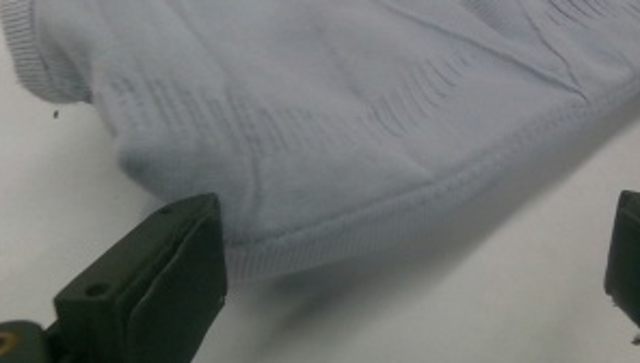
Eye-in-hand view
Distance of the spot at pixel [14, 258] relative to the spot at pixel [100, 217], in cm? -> ~2.5 centimeters.
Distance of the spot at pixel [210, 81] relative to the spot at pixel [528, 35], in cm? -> ~12.2 centimeters.
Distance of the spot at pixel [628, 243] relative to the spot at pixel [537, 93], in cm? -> ~8.6 centimeters.
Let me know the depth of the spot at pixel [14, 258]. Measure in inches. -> ~5.8 inches.
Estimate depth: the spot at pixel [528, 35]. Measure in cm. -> ~17.2 centimeters.
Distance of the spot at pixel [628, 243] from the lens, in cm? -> ~8.1 centimeters.
